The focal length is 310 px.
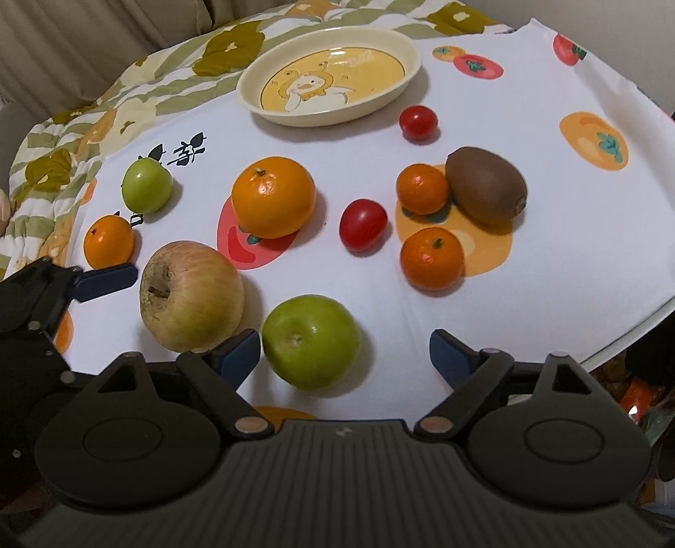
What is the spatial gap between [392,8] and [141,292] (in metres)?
1.077

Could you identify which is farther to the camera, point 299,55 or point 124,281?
point 299,55

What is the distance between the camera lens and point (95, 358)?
0.714 ft

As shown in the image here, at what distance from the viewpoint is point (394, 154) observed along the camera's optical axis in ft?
0.828

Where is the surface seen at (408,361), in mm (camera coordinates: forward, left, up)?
(178, -40, -61)

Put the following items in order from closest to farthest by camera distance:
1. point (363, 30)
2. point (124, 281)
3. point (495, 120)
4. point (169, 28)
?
point (124, 281)
point (495, 120)
point (363, 30)
point (169, 28)

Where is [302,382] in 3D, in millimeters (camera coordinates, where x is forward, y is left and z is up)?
(152, 20, -63)

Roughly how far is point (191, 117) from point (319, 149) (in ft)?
0.712

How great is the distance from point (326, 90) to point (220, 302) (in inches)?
9.80

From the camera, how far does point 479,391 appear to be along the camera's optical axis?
68 mm

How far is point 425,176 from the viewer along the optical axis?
200mm

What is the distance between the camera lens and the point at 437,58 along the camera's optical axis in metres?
0.313

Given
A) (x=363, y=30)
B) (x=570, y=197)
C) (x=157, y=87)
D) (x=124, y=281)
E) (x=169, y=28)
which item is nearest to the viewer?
(x=124, y=281)

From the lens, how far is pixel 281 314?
0.525ft

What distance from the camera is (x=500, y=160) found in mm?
190

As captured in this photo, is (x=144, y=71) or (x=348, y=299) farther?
(x=144, y=71)

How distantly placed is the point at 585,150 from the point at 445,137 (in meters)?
0.146

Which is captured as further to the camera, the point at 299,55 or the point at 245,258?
the point at 299,55

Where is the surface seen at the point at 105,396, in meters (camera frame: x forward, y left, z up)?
(0.054, 0.057, -0.033)

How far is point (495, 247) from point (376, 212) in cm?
8.7

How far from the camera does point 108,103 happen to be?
93.0cm

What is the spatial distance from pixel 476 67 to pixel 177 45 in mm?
1131

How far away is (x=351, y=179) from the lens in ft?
0.812
